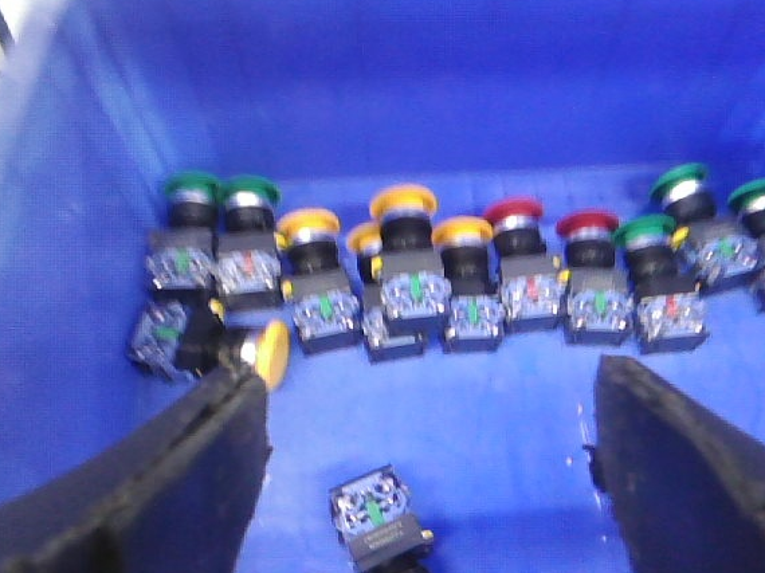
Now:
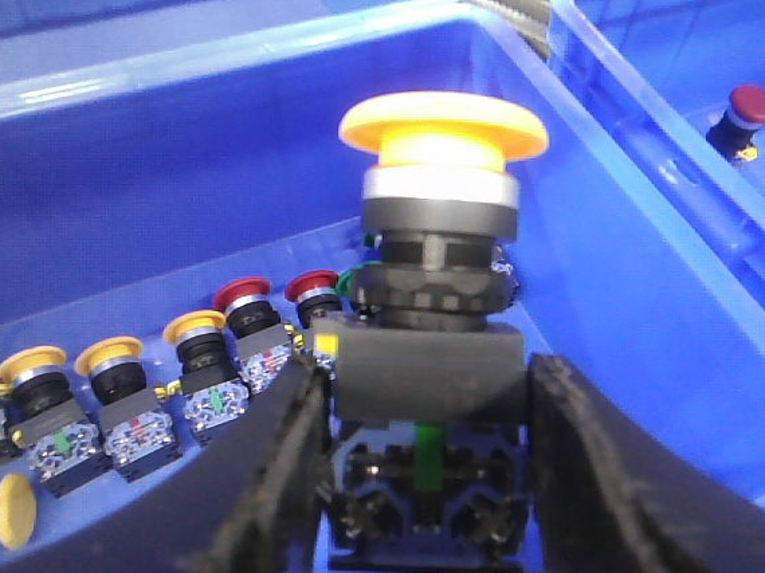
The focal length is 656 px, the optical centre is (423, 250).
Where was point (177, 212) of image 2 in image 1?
[474, 116]
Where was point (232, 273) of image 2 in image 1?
[499, 192]
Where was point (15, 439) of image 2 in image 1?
[285, 291]
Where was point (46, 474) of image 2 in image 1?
[306, 331]
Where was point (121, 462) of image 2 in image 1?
[375, 343]
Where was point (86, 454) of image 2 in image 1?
[344, 323]
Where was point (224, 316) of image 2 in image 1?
[493, 231]
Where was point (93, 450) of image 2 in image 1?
[350, 322]
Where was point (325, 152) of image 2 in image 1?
[638, 88]
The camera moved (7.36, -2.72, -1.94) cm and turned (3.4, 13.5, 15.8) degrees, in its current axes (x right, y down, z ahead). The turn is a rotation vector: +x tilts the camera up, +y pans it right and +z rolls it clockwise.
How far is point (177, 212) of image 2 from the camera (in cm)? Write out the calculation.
Same point in image 1: (474, 116)
Lens distortion: small
Without the rotation = (474, 116) rotated by (-3.4, -13.5, -15.8) degrees = (287, 167)
Disparity in x = 287 − 177 = 110 px
Pixels from centre = 287 − 423 = -136 px
Depth = (focal length × move right − pixels from centre × move ahead) / disparity = (656 × 7.36 − (-136) × (-1.94)) / 110 = (4828.16 − 263.84) / 110 = 4564.32 / 110 = 41.5 cm
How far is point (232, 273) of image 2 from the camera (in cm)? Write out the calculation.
Same point in image 1: (499, 192)
Lens distortion: small
Without the rotation = (499, 192) rotated by (-3.4, -13.5, -15.8) degrees = (332, 233)
Disparity in x = 332 − 232 = 100 px
Pixels from centre = 332 − 423 = -91 px
Depth = (focal length × move right − pixels from centre × move ahead) / disparity = (656 × 7.36 − (-91) × (-1.94)) / 100 = (4828.16 − 176.54) / 100 = 4651.62 / 100 = 46.5 cm
